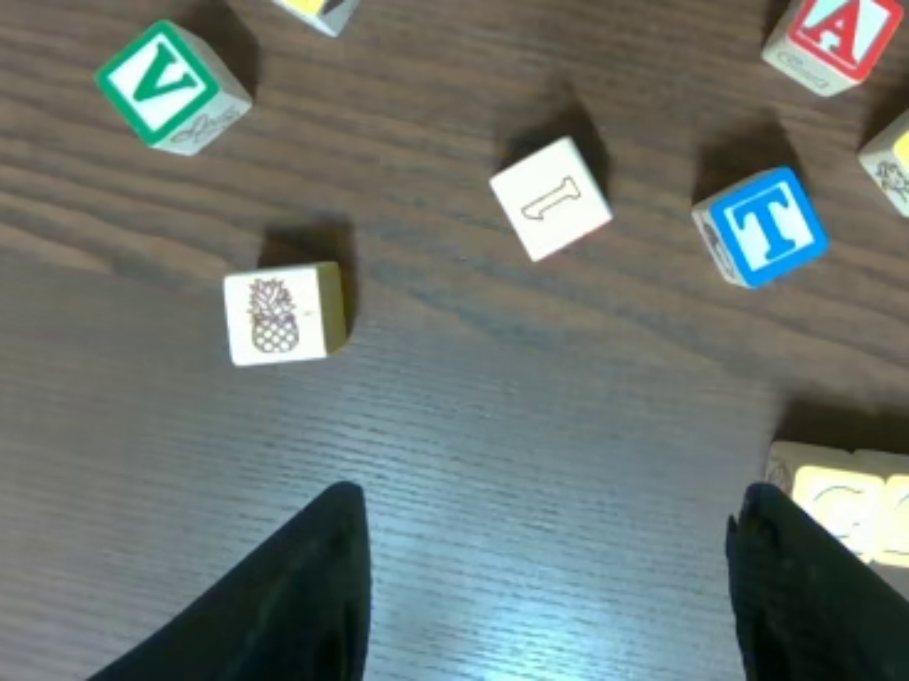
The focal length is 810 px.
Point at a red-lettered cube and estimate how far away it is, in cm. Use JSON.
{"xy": [838, 25], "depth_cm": 25.6}
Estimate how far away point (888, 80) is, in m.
0.287
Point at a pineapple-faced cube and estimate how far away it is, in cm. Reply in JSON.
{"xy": [282, 299], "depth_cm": 25.5}
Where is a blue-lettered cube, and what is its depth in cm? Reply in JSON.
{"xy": [762, 225], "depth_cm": 25.7}
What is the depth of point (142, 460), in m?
0.287
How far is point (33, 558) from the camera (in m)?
0.287
